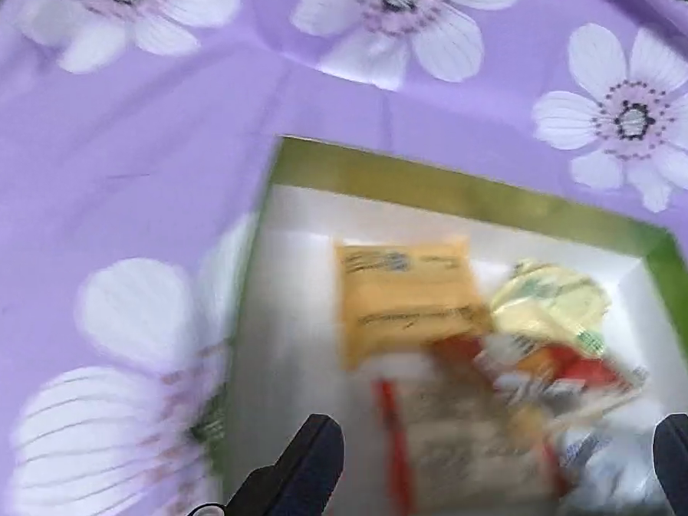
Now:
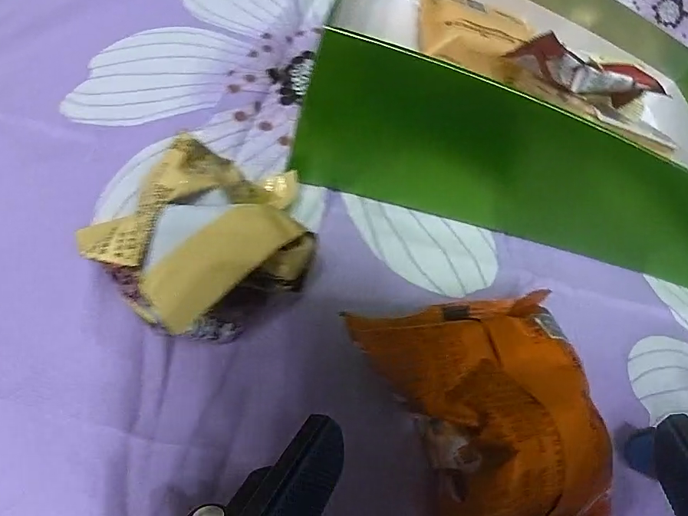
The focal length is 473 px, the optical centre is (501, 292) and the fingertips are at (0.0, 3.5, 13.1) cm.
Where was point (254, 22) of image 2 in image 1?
[157, 347]
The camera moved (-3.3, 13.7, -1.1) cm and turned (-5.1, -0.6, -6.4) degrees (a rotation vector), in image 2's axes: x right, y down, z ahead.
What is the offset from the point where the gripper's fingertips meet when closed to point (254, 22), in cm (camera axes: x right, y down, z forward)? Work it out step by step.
Match in image 1: (157, 347)
Lens distortion: too large to triangulate
Depth by eye: about 19.9 cm
Right of the camera: about -13.3 cm
Down from the camera: about -14.6 cm
Offset = (right, down, depth) - fingertips = (-13.3, -14.6, 19.9) - (0.0, 3.5, 13.1) = (-13.3, -18.1, 6.8) cm
Would the fingertips close on that exact spot? no
